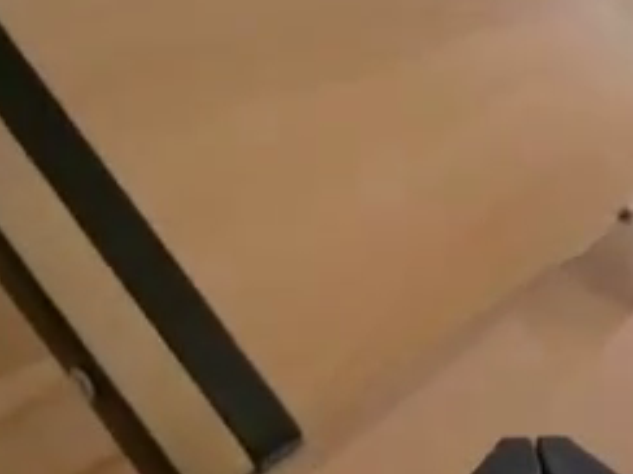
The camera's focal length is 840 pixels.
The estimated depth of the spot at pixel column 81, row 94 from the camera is 20 centimeters.
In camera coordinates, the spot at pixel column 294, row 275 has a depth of 20 centimeters.
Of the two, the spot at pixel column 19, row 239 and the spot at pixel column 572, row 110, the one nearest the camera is the spot at pixel column 19, row 239.
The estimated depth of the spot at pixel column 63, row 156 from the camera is 17 centimeters.
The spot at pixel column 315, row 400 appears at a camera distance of 19 centimeters.
